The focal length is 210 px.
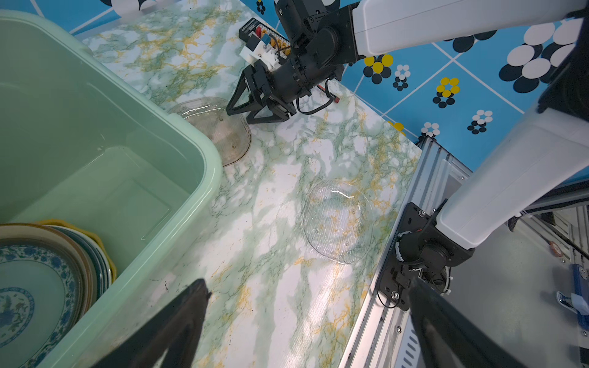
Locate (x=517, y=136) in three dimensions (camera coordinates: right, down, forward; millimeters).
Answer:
(227, -34, 222)

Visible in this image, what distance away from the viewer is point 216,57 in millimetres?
473

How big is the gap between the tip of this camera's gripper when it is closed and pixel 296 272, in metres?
0.284

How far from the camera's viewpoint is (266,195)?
0.389 metres

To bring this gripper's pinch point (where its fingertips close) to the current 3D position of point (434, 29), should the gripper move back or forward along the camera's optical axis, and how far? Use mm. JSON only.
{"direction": "forward", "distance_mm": 120}

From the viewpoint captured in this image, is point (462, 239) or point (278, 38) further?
point (278, 38)

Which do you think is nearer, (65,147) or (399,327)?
(65,147)

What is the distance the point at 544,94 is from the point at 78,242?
1.751ft

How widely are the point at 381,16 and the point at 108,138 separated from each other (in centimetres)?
42.7

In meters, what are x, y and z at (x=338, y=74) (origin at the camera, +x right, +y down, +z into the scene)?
(0.051, -0.150, 0.343)

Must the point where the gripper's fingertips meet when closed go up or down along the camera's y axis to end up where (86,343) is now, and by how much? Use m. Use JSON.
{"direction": "down", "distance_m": 0.049}

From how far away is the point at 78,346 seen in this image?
126 mm

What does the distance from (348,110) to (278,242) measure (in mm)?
348

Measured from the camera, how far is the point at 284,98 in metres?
0.359

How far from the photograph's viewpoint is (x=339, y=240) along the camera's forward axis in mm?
396

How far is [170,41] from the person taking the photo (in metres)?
0.453

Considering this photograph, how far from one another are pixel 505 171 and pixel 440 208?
0.365ft

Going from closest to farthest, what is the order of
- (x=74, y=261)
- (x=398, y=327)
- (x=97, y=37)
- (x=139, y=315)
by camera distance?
(x=74, y=261), (x=139, y=315), (x=398, y=327), (x=97, y=37)

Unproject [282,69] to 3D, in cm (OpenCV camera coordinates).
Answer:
(-4.1, -15.8, 34.3)

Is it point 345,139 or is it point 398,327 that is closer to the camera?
point 398,327

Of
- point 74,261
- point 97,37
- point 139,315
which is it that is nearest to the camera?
point 74,261

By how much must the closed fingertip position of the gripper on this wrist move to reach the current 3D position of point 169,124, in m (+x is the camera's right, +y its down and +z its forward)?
(-0.127, -0.091, 0.096)

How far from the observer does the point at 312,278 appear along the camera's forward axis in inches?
14.11

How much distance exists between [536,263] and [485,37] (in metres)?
0.527

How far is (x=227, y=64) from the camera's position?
47.5 centimetres

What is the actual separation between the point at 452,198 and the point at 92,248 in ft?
1.597

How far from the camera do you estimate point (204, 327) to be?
293 millimetres
